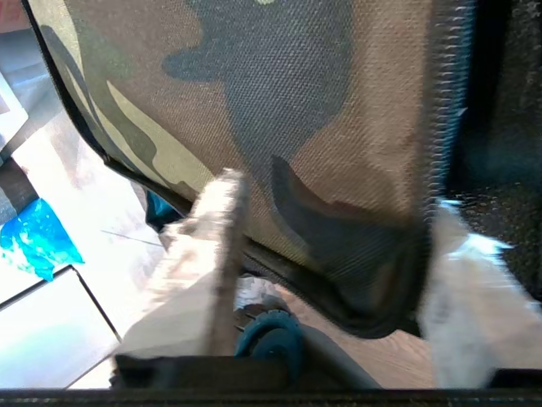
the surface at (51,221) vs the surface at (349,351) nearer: The surface at (349,351).
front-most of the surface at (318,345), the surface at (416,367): The surface at (416,367).
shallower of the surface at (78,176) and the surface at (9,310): The surface at (78,176).
